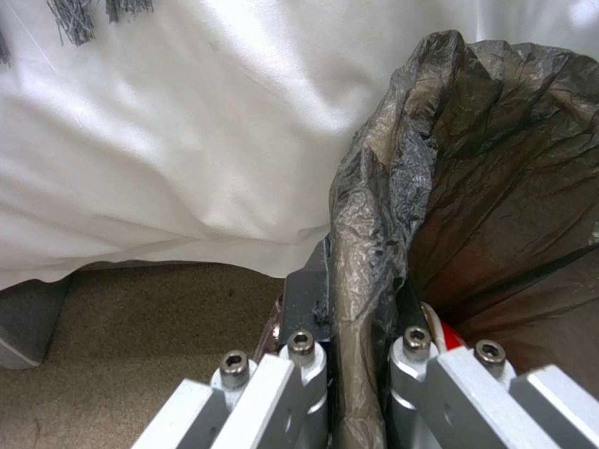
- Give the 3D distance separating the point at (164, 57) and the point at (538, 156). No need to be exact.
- 215 mm
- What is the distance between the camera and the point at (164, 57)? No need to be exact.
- 214 mm
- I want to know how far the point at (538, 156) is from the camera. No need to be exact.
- 178 mm
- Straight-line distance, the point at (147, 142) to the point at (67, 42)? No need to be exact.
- 62 mm
